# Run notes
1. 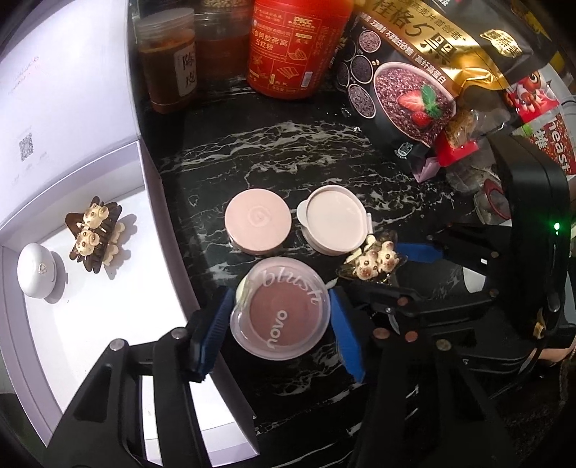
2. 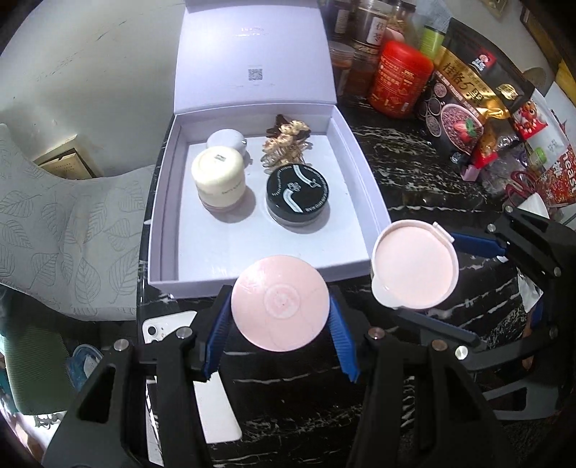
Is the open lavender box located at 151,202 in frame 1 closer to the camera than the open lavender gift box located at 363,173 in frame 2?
Yes

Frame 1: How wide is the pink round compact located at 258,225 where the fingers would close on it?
5.0 centimeters

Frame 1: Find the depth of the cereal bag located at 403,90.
17.0 centimeters

